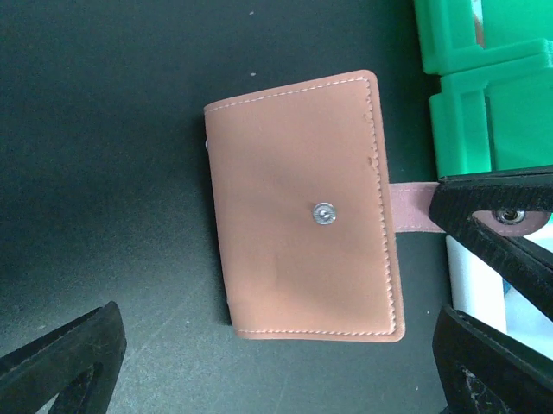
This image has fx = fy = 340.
1. What depth does the camera see the surface at (273, 240) at in cm? Just the number.
14.2
2. What depth does the camera see the surface at (157, 392) at in cm? Just the number.
14.1
3. What depth does the camera see the surface at (447, 279) at in cm? Just the number.
30.3
4. What depth does the camera see the surface at (477, 316) at in cm? Just the number.
27.6
5. What depth does the camera see the surface at (183, 31) at in cm? Just the number.
15.1
6. What depth does the camera see the surface at (53, 82) at in cm? Just the number.
12.0
